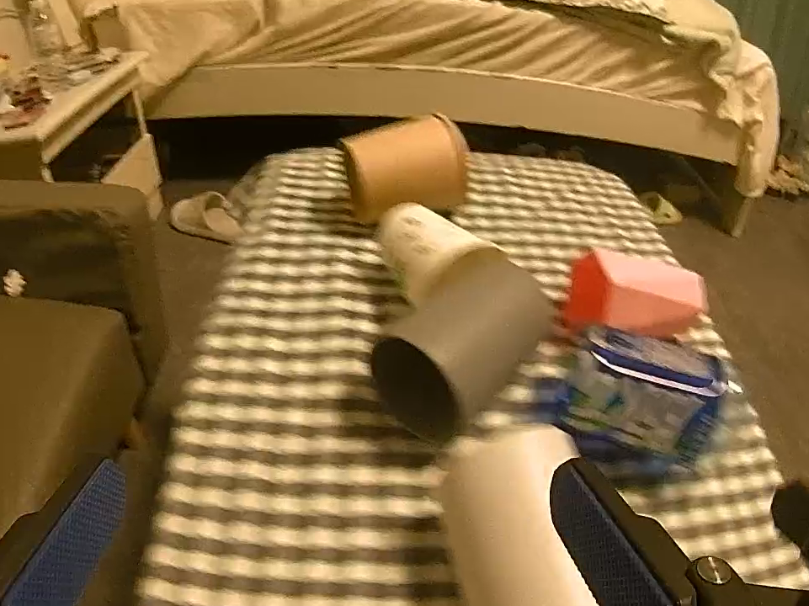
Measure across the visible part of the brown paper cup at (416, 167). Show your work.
Real span ≈ 9.8 cm
Endpoints: (349, 180), (468, 158)
Apparent span = sqrt((468 - 349)^2 + (180 - 158)^2) = 121 px
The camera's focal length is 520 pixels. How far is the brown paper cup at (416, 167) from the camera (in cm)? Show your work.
Distance = focal length * real span / apparent span = 520 * 9.8 / 121 = 42.1 cm
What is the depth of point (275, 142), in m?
1.628
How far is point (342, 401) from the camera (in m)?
0.308
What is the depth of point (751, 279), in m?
1.165
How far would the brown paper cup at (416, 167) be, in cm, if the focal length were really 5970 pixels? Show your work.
Distance = focal length * real span / apparent span = 5970 * 9.8 / 121 = 483.5 cm
